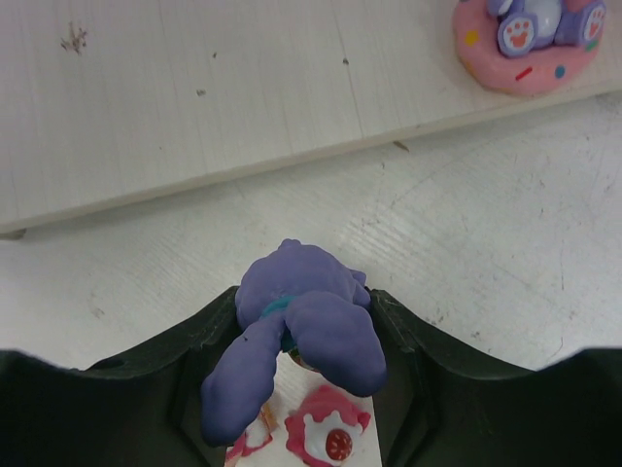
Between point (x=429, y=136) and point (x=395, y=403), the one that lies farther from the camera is point (x=429, y=136).
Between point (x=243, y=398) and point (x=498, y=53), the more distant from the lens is point (x=498, y=53).
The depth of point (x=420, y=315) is 239 mm.
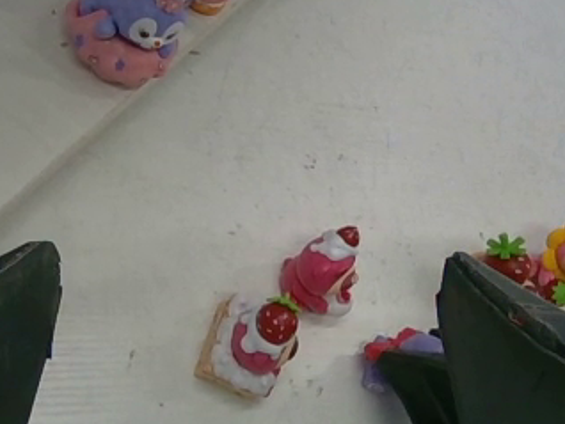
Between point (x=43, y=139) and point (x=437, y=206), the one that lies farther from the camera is point (x=437, y=206).
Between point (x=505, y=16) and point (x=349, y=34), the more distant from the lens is point (x=505, y=16).
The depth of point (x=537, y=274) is 505 mm.
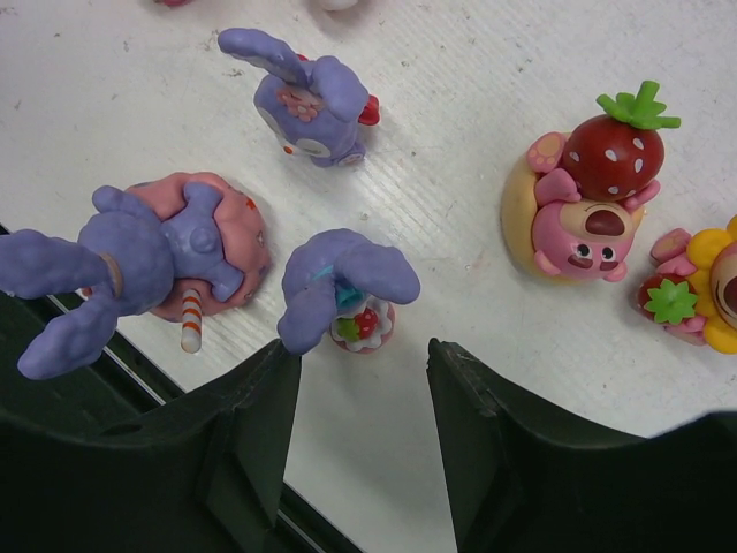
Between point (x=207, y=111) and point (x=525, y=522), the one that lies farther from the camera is point (x=207, y=111).
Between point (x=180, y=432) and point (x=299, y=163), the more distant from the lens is point (x=299, y=163).
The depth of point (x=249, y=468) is 92 mm.
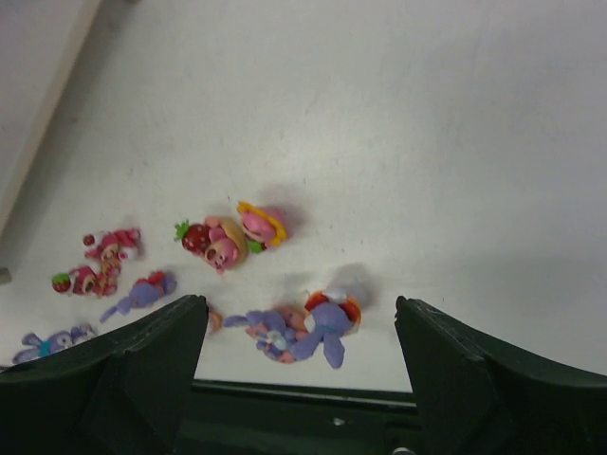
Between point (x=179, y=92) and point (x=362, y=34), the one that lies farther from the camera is point (x=179, y=92).
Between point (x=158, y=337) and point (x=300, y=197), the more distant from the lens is point (x=300, y=197).
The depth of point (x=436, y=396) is 79 mm.
